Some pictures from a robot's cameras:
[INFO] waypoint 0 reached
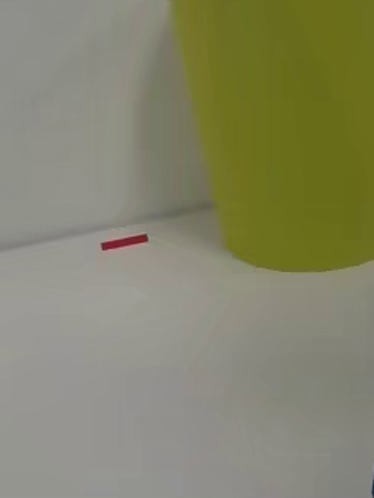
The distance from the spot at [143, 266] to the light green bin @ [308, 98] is 0.206 meters.
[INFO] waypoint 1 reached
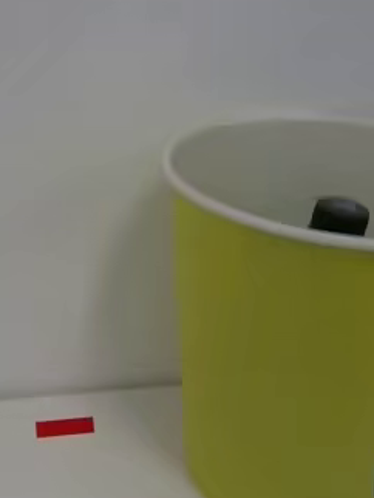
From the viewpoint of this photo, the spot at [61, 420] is 0.479 meters away.
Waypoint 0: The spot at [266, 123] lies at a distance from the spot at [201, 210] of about 0.208 meters.
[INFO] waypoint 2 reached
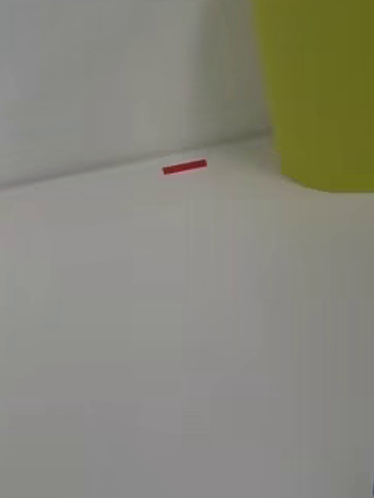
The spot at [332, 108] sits 0.503 meters from the camera.
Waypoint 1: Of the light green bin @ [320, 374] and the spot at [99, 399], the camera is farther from the spot at [99, 399].
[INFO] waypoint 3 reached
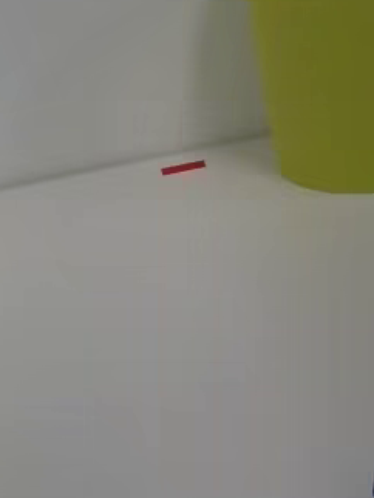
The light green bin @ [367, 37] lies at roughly 0.462 meters from the camera.
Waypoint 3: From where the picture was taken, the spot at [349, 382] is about 0.344 meters away.
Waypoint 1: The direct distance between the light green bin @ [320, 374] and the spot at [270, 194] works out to 0.173 meters.
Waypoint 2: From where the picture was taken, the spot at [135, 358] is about 0.392 meters away.
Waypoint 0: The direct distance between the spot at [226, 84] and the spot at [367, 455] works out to 0.263 meters.
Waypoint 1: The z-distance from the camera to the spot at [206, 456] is 0.399 meters.
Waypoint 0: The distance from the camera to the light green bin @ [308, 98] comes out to 0.421 meters.
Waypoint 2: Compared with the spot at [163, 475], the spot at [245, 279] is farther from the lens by 0.143 meters.
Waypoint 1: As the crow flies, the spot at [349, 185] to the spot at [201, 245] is 0.178 meters.
